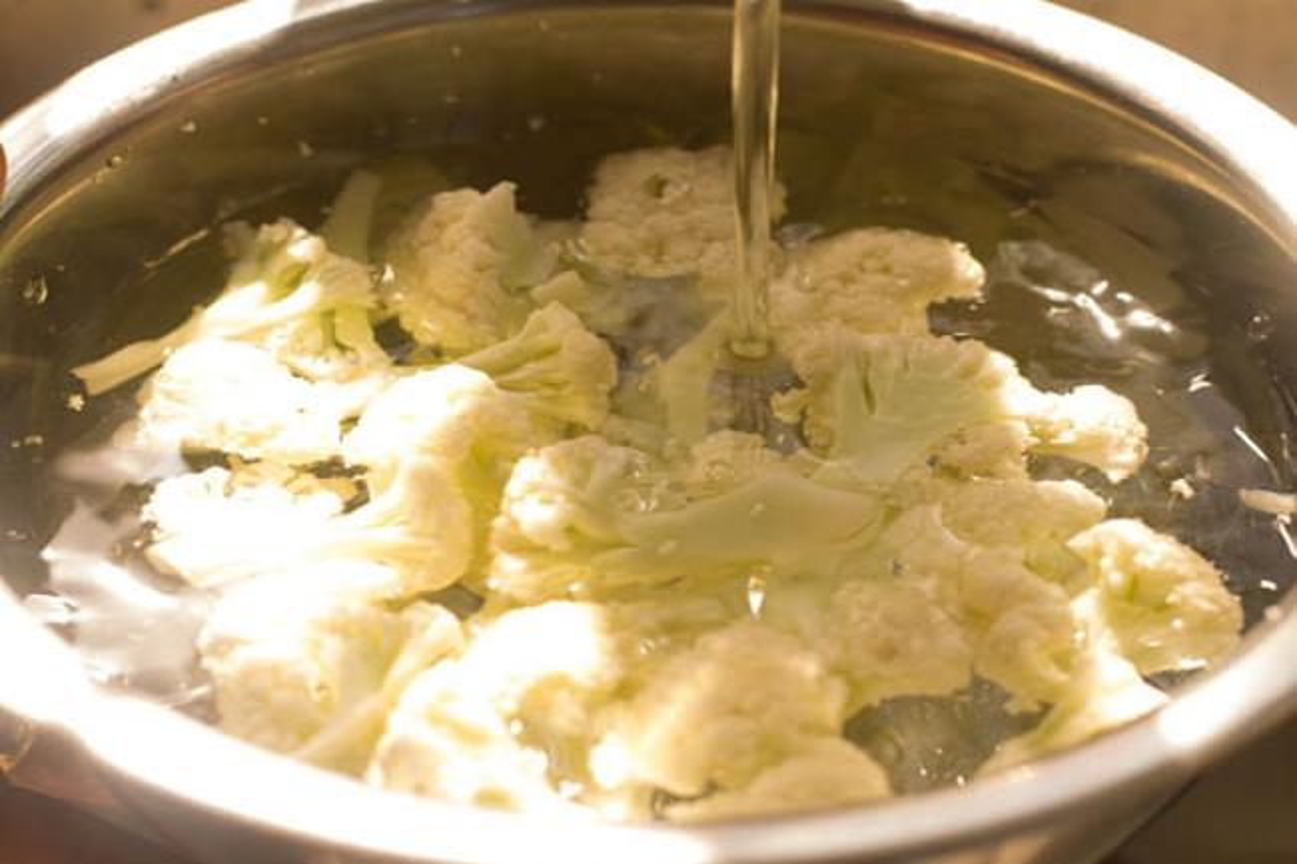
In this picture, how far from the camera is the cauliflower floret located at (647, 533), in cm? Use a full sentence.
From where the picture was taken, the cauliflower floret located at (647, 533) is about 42.5 cm away.

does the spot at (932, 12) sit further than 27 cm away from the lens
yes

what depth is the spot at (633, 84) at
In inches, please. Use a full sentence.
The distance between the lens and the spot at (633, 84) is 21.3 in.

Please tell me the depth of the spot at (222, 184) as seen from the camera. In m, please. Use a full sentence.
The spot at (222, 184) is at a depth of 0.523 m.

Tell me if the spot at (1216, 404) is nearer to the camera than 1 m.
yes

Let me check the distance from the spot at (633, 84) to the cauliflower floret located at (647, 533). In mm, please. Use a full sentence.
From the spot at (633, 84) to the cauliflower floret located at (647, 533) it is 149 mm.

